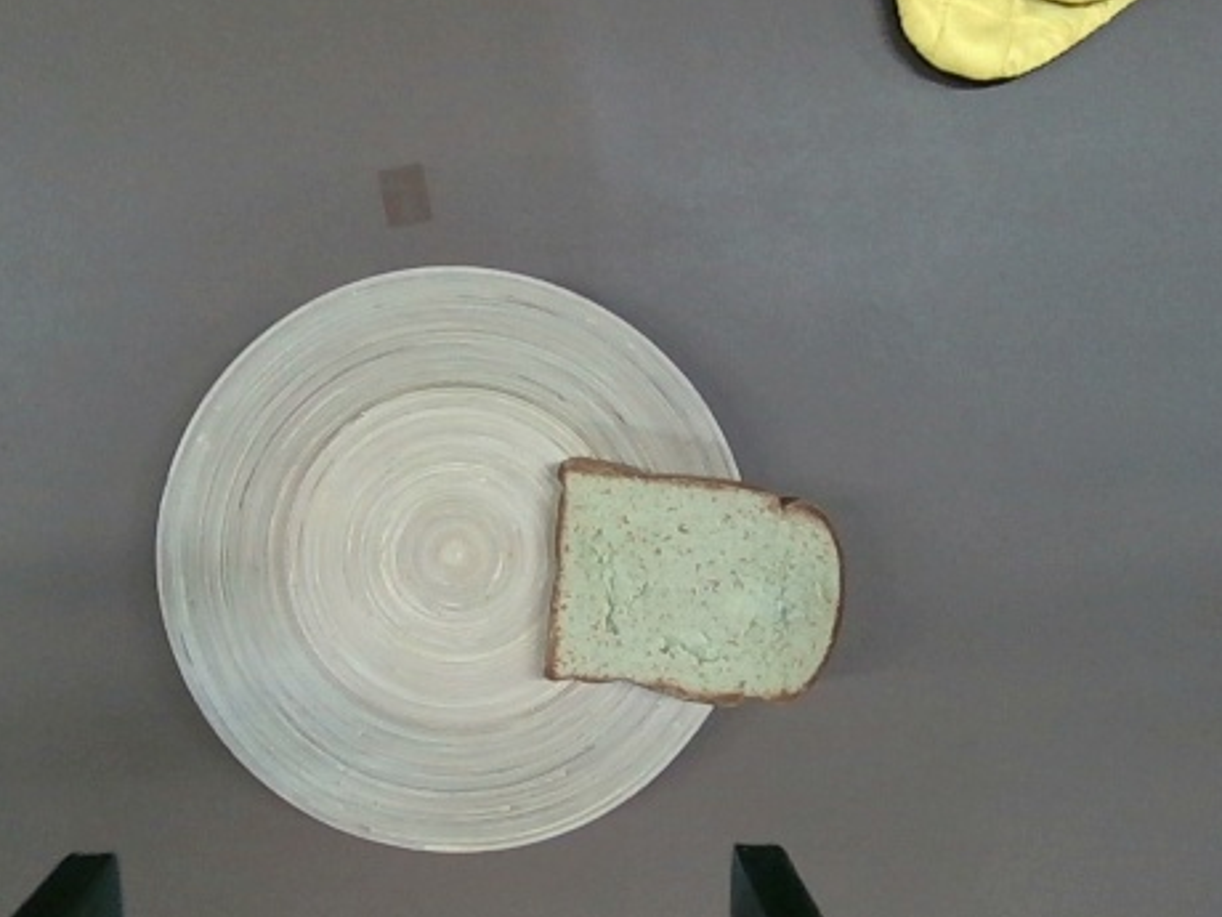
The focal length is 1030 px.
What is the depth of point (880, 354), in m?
0.55
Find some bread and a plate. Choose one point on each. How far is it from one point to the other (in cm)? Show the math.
Bread: pixel (697, 586), depth ≈ 50.6 cm
Plate: pixel (362, 493), depth ≈ 54.4 cm
Difference in the image plane ≈ 17.5 cm
Depth difference = 54.4 - 50.6 = 3.8 cm
Straight-line distance = sqrt(difference in the image plane^2 + depth difference^2) = sqrt(17.5^2 + 3.8^2) = 17.9 cm
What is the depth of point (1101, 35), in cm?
52.8
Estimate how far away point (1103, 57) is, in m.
0.53
